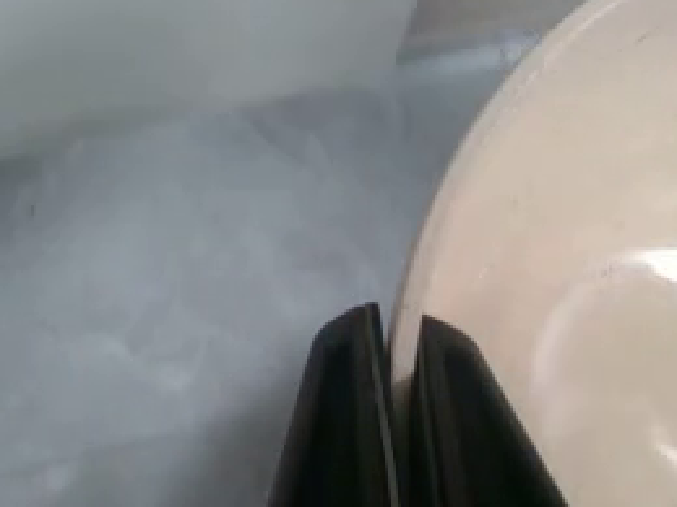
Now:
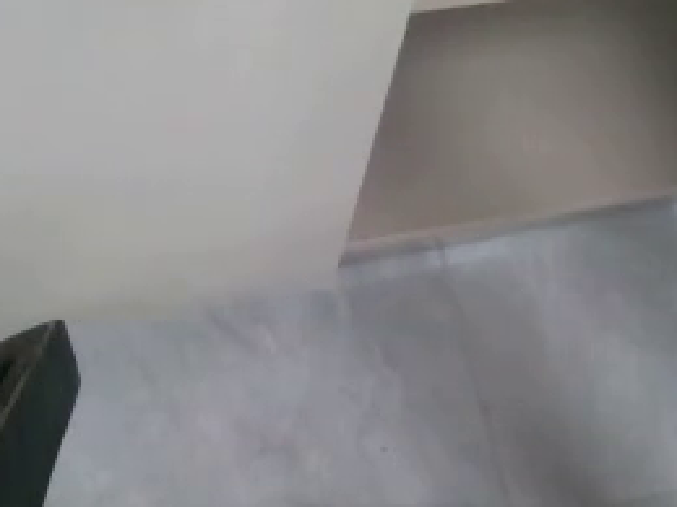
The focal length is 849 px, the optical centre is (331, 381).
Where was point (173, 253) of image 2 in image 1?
[217, 50]
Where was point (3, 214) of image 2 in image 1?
[33, 6]
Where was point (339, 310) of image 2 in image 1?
[391, 114]
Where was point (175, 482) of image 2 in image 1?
[222, 298]
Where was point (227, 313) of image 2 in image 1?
[272, 118]
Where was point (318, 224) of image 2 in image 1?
[377, 15]
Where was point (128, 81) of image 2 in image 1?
out of view
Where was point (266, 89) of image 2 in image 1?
out of view
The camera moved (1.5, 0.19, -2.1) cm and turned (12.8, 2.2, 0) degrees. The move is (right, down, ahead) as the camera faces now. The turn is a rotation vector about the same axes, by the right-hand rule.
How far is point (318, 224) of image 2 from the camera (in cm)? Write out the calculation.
Same point in image 1: (377, 15)
Lens distortion: small
Without the rotation = (377, 15) rotated by (-12.8, -2.2, 0) degrees = (342, 224)
Shift in x = 342 - 318 = 24 px
Pixels from centre = 342 - 331 = 11 px
Depth = (focal length · move right - pixels from centre · move ahead) / shift = (849 · 1.5 - 11 · (-2.1)) / 24 = (1273.5 - (-23.1)) / 24 = 1296.6 / 24 = 54.0 cm
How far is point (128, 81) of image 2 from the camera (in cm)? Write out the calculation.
Same point in image 1: out of view, so can't triangulate
Depth by eye ≈ 33.8 cm
